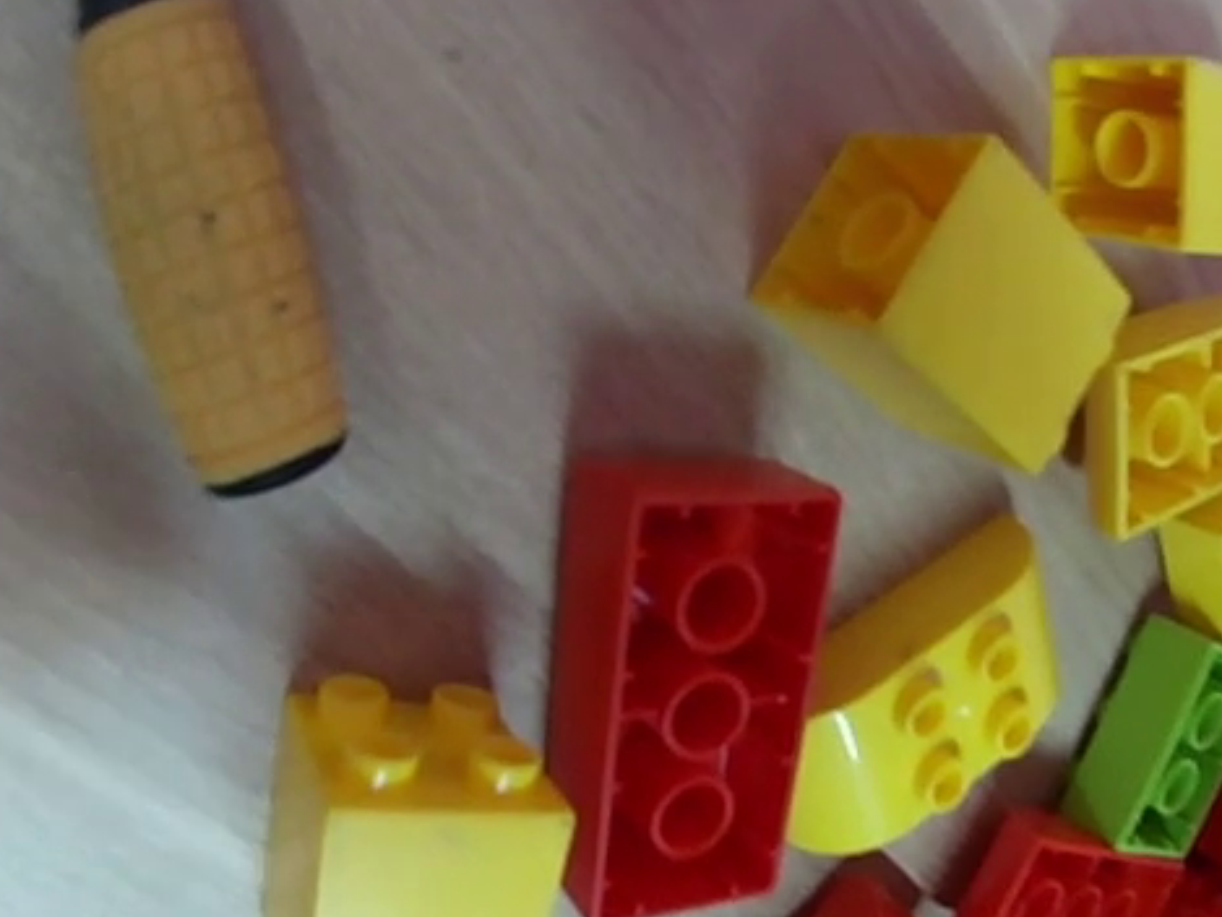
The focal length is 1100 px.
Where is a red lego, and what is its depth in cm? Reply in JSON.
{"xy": [694, 558], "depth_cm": 14.0}
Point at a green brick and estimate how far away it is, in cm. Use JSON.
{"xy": [1179, 707], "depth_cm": 20.6}
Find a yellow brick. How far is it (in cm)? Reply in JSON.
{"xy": [420, 824], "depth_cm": 12.1}
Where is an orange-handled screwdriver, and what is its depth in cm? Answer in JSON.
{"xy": [196, 191], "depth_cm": 10.0}
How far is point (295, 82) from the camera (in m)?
0.119
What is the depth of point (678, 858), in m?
0.152
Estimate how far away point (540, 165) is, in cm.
13.7
